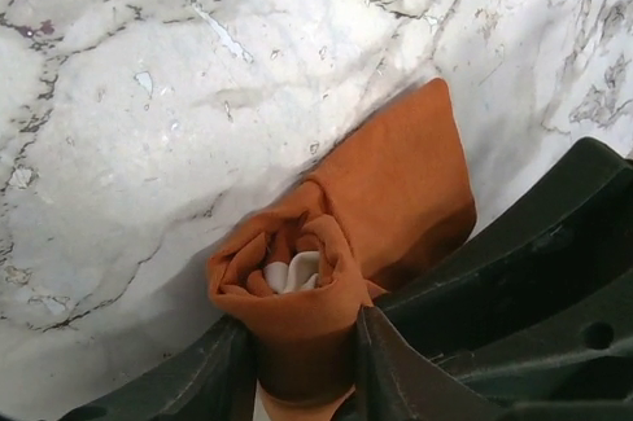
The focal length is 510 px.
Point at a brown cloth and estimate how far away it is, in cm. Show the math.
Location: (383, 207)
Opposite edges: (267, 410), (406, 96)
Size in pixels = sqrt((406 - 267)^2 + (410 - 96)^2) = 343 px
True size ≈ 10.9 cm
Distance from the camera = focal length * true size / size in pixels = 510 * 10.9 / 343 = 16.2 cm
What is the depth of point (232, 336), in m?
0.12
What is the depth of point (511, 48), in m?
0.21
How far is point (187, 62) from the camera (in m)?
0.12
